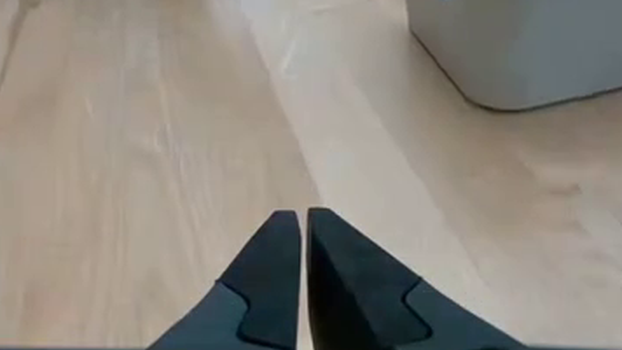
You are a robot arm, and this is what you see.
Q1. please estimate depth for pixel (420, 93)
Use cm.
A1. Depth: 31.9 centimeters.

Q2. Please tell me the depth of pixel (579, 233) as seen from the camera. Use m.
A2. I'd estimate 0.237 meters.

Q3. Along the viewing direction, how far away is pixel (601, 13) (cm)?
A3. That's 26.2 centimeters.

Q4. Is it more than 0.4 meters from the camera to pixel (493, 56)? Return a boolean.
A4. False

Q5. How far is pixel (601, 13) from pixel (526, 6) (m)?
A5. It comes to 0.037 meters.

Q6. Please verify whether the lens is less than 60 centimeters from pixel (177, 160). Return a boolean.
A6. True

